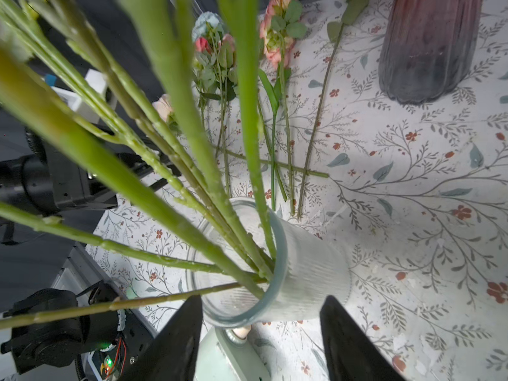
How much higher or lower than the tool line is the stem at (x=282, y=49), as seen by the wrist camera? Tell me briefly.
Answer: Just 0.122m up.
How should I move, left or right, to get my gripper in line with the stem at (x=282, y=49)? Tell me briefly.
Answer: Right, that's it.
depth of the stem at (x=282, y=49)
Answer in a sentence.
Answer: It's roughly 0.421m from the lens.
